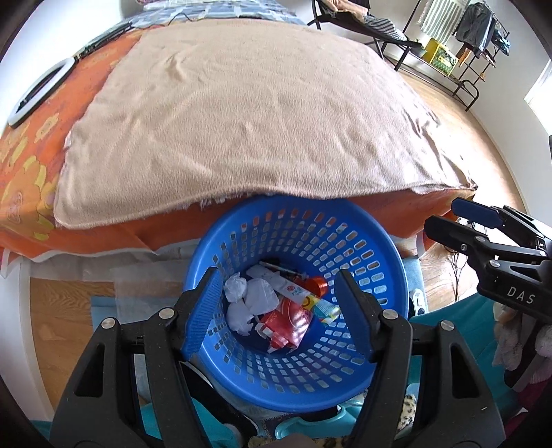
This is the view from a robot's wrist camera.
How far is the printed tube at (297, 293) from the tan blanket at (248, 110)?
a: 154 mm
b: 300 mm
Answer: b
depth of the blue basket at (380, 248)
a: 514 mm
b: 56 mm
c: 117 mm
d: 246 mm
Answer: d
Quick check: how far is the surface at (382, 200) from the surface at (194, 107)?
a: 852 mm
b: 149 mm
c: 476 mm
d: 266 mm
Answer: d
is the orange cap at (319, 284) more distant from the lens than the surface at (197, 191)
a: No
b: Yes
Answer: b
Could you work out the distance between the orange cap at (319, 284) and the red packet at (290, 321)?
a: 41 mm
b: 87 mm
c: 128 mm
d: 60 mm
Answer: b
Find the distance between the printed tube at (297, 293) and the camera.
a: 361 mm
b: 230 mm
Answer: a
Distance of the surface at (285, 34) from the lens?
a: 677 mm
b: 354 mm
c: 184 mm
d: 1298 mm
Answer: b
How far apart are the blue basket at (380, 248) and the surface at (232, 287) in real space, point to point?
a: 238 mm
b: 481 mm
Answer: a
